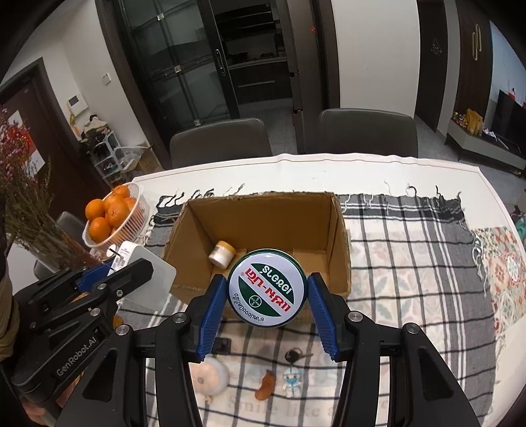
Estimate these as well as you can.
Query: Which side edge of the image is the white charger block at <150, 295> close to, left or right?
Result: left
Query: If the white charger block at <150, 295> gets towed away from the middle of the image, which side goes last, left or right?
Result: right
